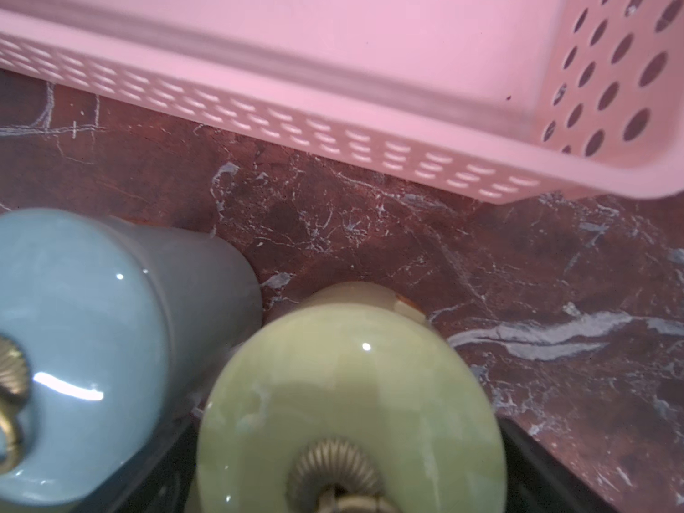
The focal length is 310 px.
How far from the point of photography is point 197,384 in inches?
4.11

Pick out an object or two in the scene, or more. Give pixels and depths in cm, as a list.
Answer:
- yellow-green canister (350, 369): 7.0 cm

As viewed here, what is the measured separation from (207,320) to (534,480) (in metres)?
0.104

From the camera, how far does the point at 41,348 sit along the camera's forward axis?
0.078 m

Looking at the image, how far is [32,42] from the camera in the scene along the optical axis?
9.1 centimetres

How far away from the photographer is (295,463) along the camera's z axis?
6.9 cm

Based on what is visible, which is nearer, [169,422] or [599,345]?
[169,422]

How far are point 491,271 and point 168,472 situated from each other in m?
0.152

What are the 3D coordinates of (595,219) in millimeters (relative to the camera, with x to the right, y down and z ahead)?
(125, -17, 153)

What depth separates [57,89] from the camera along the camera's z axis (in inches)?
7.06

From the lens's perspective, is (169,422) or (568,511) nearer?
(568,511)

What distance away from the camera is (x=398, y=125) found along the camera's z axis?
8.0 centimetres

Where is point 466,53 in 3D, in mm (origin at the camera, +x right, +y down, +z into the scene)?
(63, -95, 156)

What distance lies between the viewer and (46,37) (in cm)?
8.8

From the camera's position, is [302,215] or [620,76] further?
[302,215]

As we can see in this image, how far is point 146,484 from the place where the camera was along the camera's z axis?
0.234 ft

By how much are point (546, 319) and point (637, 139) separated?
0.309 feet
